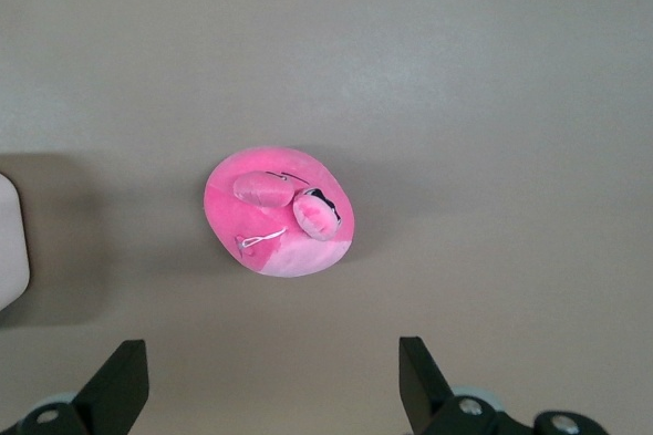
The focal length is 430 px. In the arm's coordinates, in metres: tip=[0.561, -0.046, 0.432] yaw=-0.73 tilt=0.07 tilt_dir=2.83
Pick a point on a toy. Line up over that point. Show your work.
Toy: at (278, 209)
Spot straight below the gripper: (303, 214)
Error right in the picture ≈ -0.026 m
Error up in the picture ≈ 0.001 m
Picture right, in the arm's axes = (cos(yaw), sin(yaw)) = (cos(-0.73), sin(-0.73)) = (0.745, -0.667)
Picture up, in the arm's axes = (-sin(yaw), cos(yaw)) = (0.667, 0.745)
Move = error right × picture right + error up × picture up = -0.026 × (0.745, -0.667) + 0.001 × (0.667, 0.745) = (-0.019, 0.018) m
New position = tip + move = (0.561, -0.046) + (-0.019, 0.018) = (0.542, -0.028) m
Length of the move = √((-0.019)² + 0.018²) = 0.026 m
Lined up before the move (within 0.02 m)? 0.026 ≥ 0.02, so no
